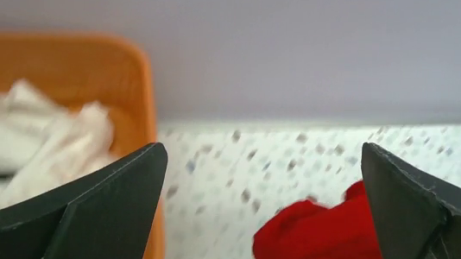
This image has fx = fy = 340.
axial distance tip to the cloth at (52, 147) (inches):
6.3
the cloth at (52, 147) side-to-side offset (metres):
left by 0.291
